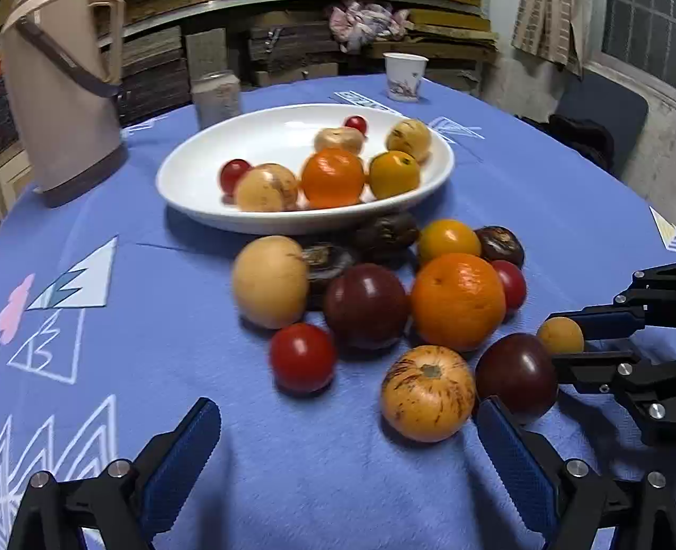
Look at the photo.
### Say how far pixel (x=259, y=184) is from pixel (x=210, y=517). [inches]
7.4

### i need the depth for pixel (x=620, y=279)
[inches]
7.5

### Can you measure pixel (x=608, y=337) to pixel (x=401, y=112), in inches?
16.6

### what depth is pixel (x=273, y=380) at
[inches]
5.8

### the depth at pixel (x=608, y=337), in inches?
5.1

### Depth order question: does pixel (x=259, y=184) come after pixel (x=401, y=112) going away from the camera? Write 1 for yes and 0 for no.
0

